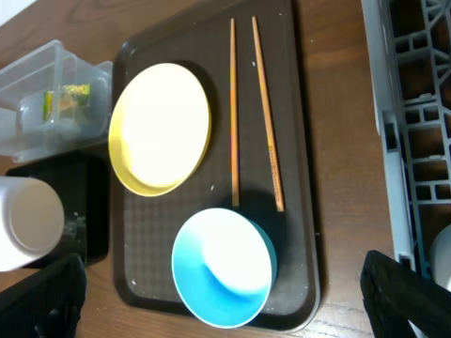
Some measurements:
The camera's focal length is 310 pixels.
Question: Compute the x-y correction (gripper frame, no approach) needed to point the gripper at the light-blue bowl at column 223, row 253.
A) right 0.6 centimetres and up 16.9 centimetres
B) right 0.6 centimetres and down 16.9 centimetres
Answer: B) right 0.6 centimetres and down 16.9 centimetres

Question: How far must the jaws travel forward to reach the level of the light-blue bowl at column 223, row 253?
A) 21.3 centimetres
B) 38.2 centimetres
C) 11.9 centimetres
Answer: A) 21.3 centimetres

